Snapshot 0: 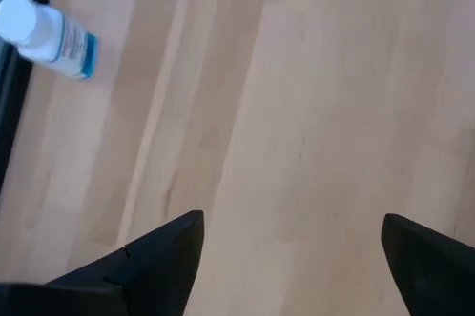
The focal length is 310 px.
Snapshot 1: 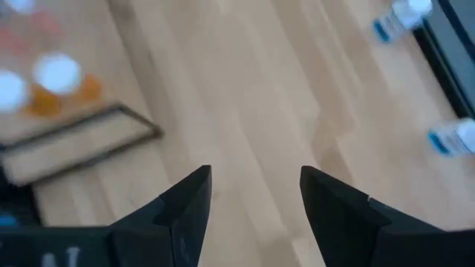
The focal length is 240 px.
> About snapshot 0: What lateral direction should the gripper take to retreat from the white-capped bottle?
right
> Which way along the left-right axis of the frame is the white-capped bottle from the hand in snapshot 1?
right
